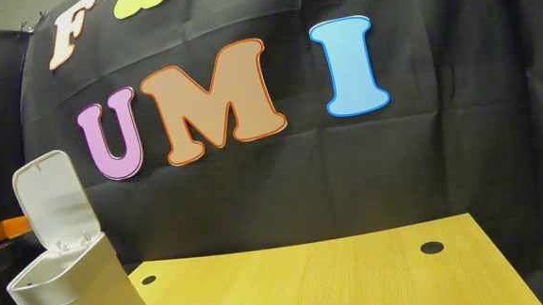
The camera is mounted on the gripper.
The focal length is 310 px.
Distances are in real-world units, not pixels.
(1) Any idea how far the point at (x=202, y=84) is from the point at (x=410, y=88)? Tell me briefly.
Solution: 57.5 cm or so.
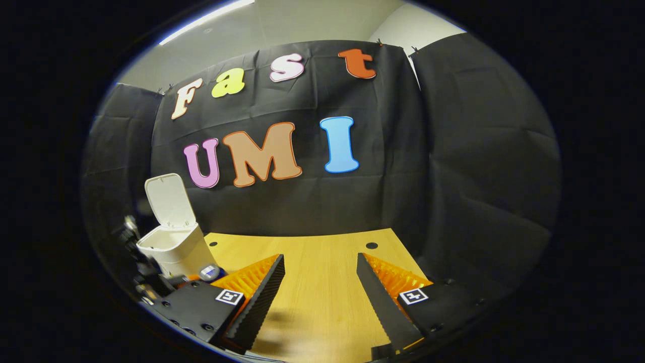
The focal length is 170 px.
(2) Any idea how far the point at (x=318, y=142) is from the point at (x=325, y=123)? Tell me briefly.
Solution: 11.7 cm or so.
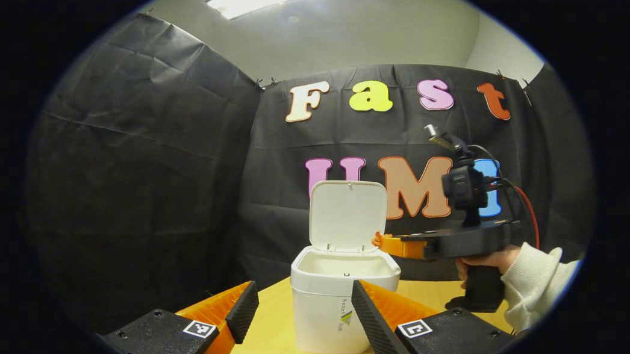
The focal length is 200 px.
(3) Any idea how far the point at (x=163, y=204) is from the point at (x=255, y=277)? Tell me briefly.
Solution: 80.8 cm or so.
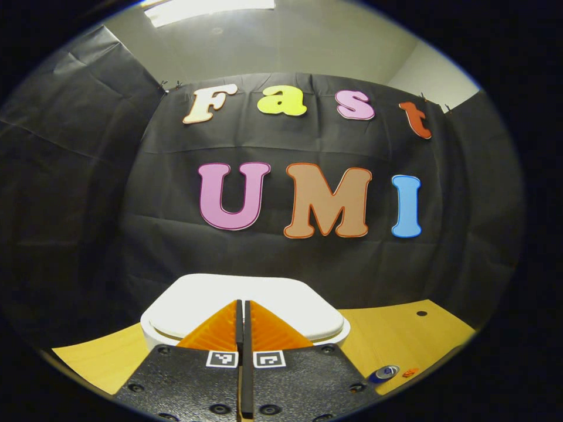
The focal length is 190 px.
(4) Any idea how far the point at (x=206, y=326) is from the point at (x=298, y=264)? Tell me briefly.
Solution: 59.8 cm or so.
